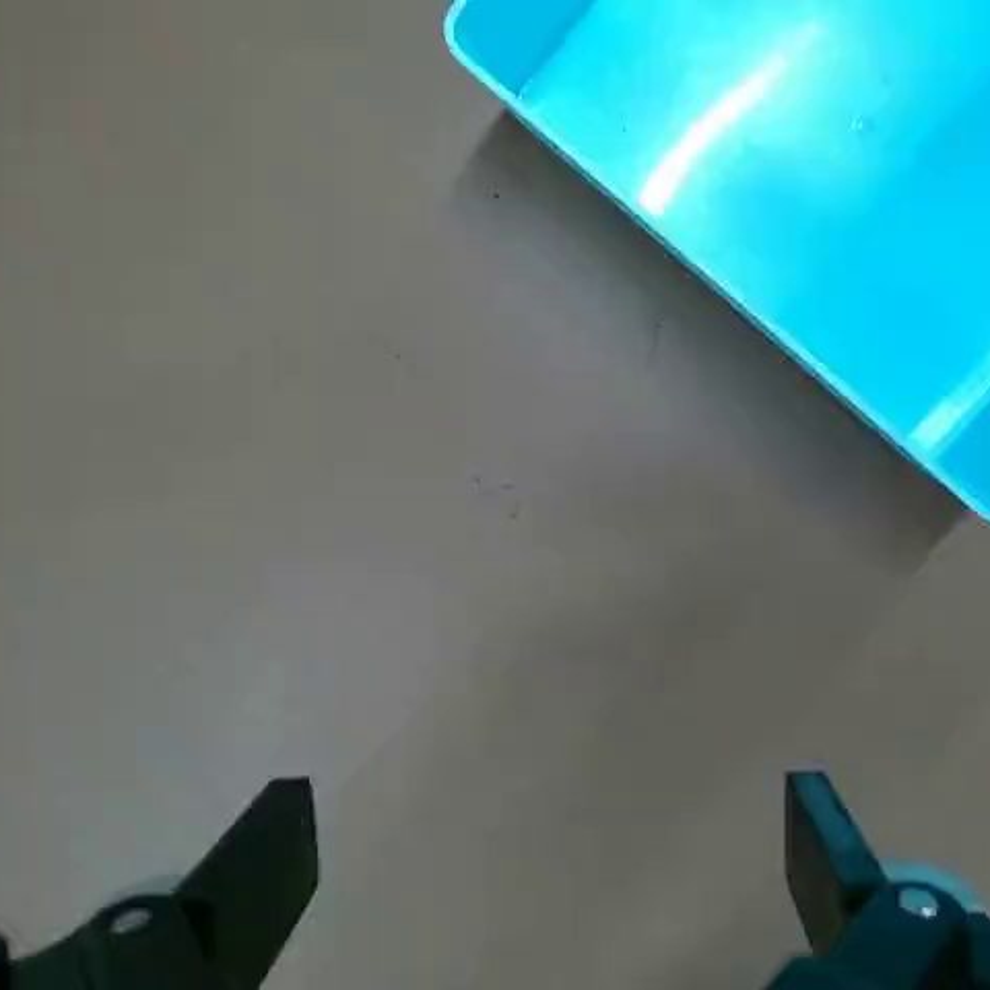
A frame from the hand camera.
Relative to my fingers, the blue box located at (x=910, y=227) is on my right.
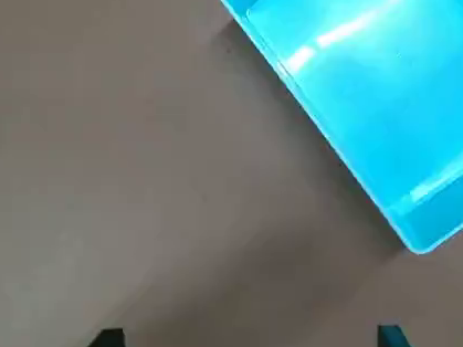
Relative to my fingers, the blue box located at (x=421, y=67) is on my right.
